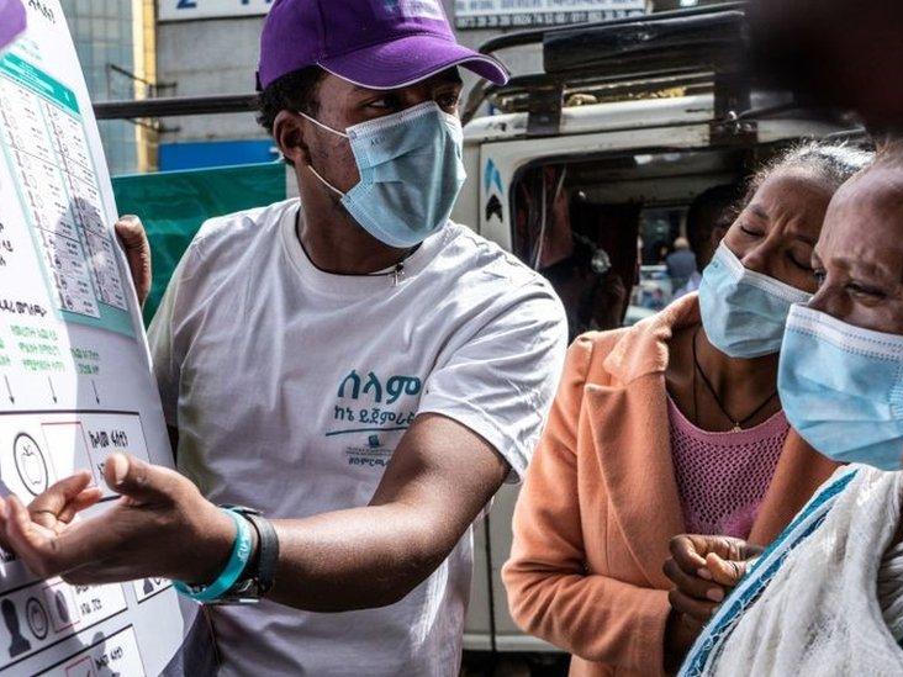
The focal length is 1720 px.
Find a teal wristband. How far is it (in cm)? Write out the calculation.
Position in the image: (230, 569)
Endpoints: (199, 601), (249, 524)
Span in pixels = sqrt((249 - 199)**2 + (601 - 524)**2) = 92 px
Real span ~ 5.8 cm
Distance = focal length * real span / span in pixels = 1720 * 5.8 / 92 = 108.4 cm
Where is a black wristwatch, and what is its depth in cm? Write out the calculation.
Position in the image: (258, 561)
Endpoints: (248, 603), (262, 514)
Span in pixels = sqrt((262 - 248)**2 + (603 - 514)**2) = 90 px
Real span ~ 5.8 cm
Distance = focal length * real span / span in pixels = 1720 * 5.8 / 90 = 110.8 cm
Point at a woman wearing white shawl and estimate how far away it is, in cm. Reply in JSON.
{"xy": [874, 400], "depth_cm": 123.1}
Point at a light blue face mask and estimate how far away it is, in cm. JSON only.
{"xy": [851, 386], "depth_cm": 122.5}
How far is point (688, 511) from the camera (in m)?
1.568
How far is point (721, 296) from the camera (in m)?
1.614
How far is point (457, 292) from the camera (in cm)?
140.0
